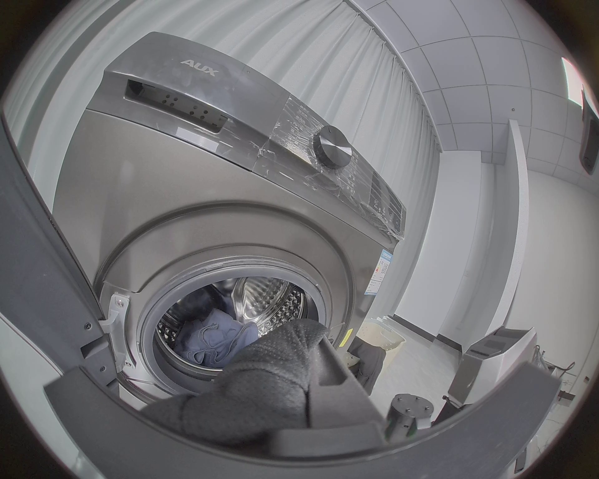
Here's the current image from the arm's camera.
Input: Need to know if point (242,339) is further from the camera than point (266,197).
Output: Yes.
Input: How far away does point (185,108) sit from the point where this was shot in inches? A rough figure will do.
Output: Around 4 inches.
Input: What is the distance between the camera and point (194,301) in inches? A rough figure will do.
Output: Around 18 inches.
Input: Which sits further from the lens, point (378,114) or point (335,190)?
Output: Point (378,114).
